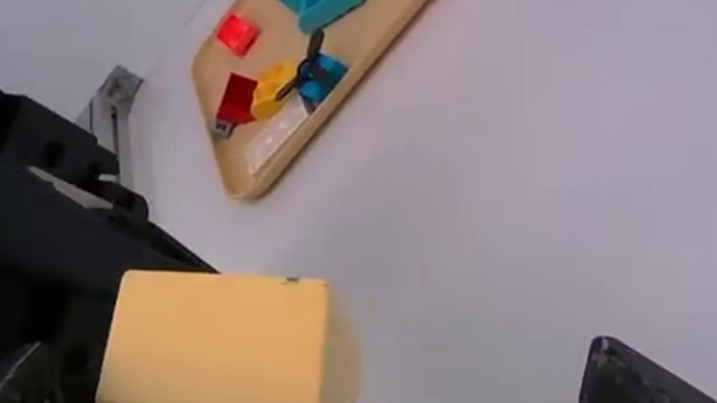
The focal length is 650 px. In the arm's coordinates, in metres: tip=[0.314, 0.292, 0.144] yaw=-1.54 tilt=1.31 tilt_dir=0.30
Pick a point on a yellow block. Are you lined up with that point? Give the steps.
Yellow block: at (219, 342)
Spot straight below the gripper: (322, 377)
Error right in the picture ≈ -0.004 m
Error up in the picture ≈ 0.001 m
Picture right, in the arm's axes = (cos(yaw), sin(yaw)) = (cos(-1.54), sin(-1.54)) = (0.031, -1.000)
Picture up, in the arm's axes = (-sin(yaw), cos(yaw)) = (1.000, 0.031)
Move = error right × picture right + error up × picture up = -0.004 × (0.031, -1.000) + 0.001 × (1.000, 0.031) = (0.001, 0.004) m
Target = tip + move = (0.314, 0.292) + (0.001, 0.004) = (0.315, 0.296) m
Length of the move = √(0.001² + 0.004²) = 0.004 m
Lined up (within 0.02 m)? 0.004 < 0.02, so yes
